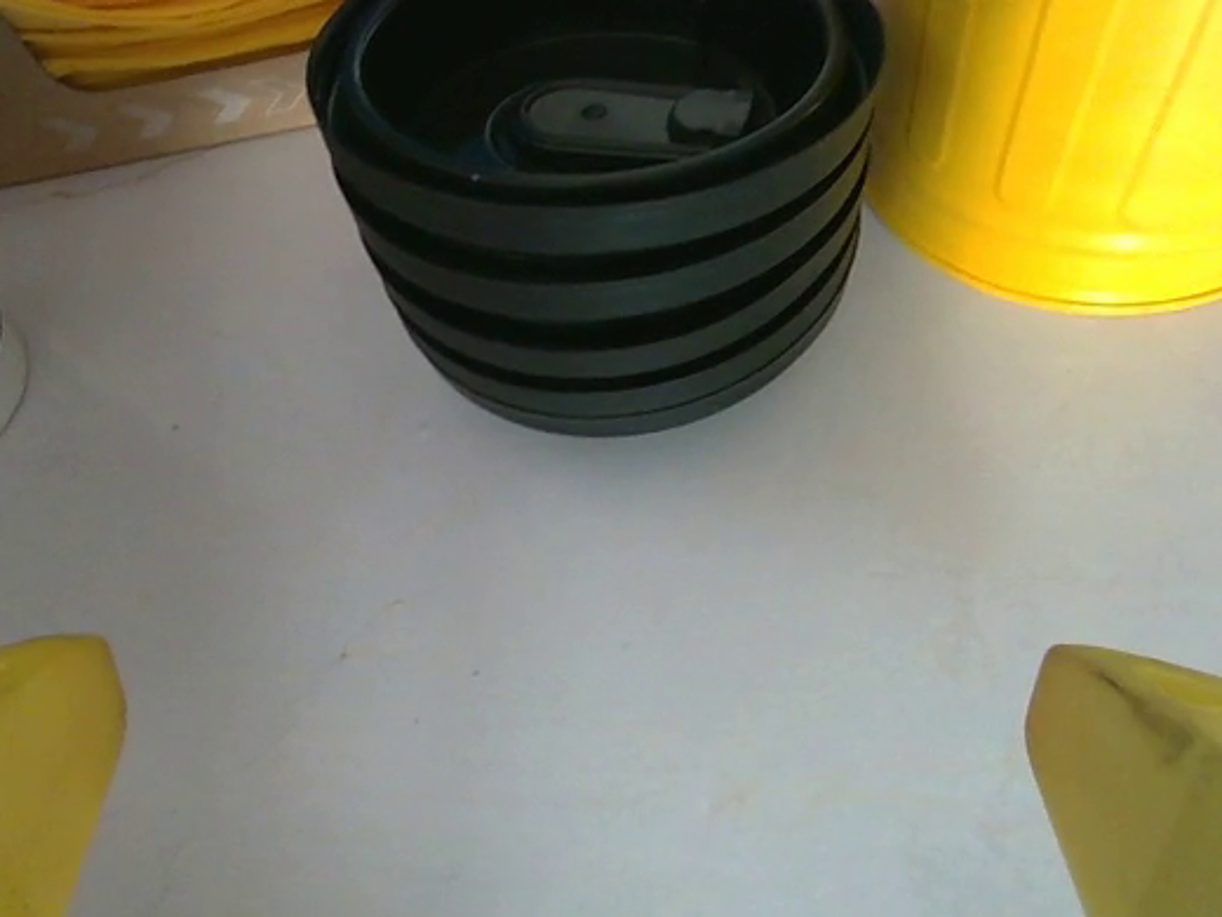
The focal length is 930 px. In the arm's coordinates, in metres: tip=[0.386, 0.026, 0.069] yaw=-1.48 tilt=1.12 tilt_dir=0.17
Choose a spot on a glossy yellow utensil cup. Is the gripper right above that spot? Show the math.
Glossy yellow utensil cup: pixel (1086, 52)
Spot straight below the gripper: (631, 804)
Gap right in the picture ≈ 0.076 m
Gap up in the picture ≈ 0.087 m
Picture right, in the arm's axes = (cos(yaw), sin(yaw)) = (cos(-1.48), sin(-1.48)) = (0.091, -0.996)
Picture up, in the arm's axes = (-sin(yaw), cos(yaw)) = (0.996, 0.091)
Move = gap right × picture right + gap up × picture up = 0.076 × (0.091, -0.996) + 0.087 × (0.996, 0.091) = (0.094, -0.068) m
Goal = tip + move = (0.386, 0.026) + (0.094, -0.068) = (0.480, -0.042) m
Distance to move = √(0.094² + (-0.068)²) = 0.116 m
Lined up (within 0.02 m)? 0.116 ≥ 0.02, so no
